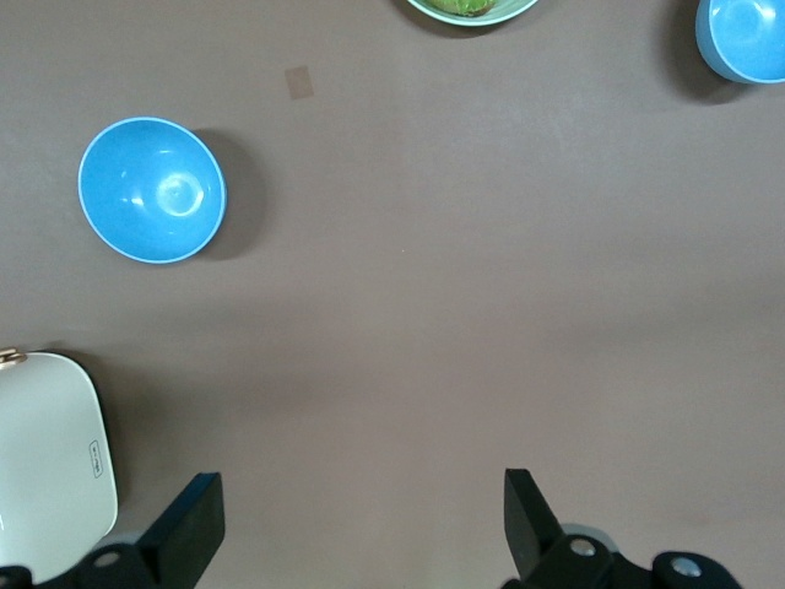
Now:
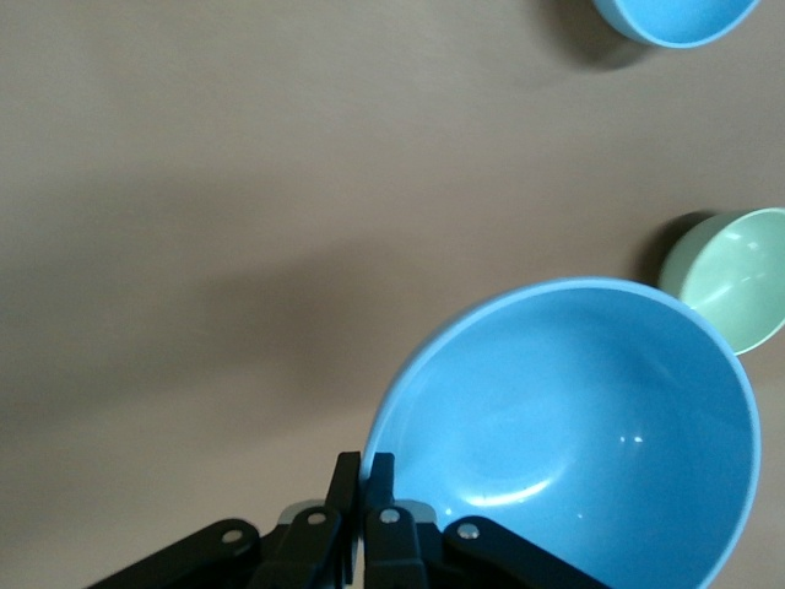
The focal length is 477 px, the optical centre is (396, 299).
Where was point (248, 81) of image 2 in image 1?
[469, 90]
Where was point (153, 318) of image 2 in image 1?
[377, 236]
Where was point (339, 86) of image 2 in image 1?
[524, 98]
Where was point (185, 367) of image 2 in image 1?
[388, 276]
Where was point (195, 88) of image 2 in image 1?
[437, 91]
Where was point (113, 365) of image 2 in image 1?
[344, 265]
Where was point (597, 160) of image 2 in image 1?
[703, 167]
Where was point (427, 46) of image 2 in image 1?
[584, 78]
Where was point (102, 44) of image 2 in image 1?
[392, 63]
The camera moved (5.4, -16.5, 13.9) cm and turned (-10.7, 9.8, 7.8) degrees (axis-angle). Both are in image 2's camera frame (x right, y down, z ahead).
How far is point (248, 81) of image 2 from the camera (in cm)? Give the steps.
In image 1: (469, 90)
Lens distortion: small
Corrected for the turn = (469, 90) rotated by (10.7, -9.8, -7.8) degrees = (352, -28)
Parallax in y = -28 - 81 = -109 px
Pixels from centre = -28 - 299 = -327 px
Depth = (focal length * move down - pixels from centre * move ahead) / parallax = (477 * (-16.5) - (-327) * 13.9) / (-109) = (-7870.5 - (-4545.3)) / (-109) = -3325.2 / (-109) = 30.5 cm
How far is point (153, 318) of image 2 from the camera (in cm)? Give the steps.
In image 1: (377, 236)
Lens distortion: small
Corrected for the turn = (377, 236) rotated by (10.7, -9.8, -7.8) degrees = (276, 149)
Parallax in y = 149 - 318 = -169 px
Pixels from centre = 149 - 299 = -150 px
Depth = (focal length * move down - pixels from centre * move ahead) / parallax = (477 * (-16.5) - (-150) * 13.9) / (-169) = (-7870.5 - (-2085)) / (-169) = -5785.5 / (-169) = 34.2 cm
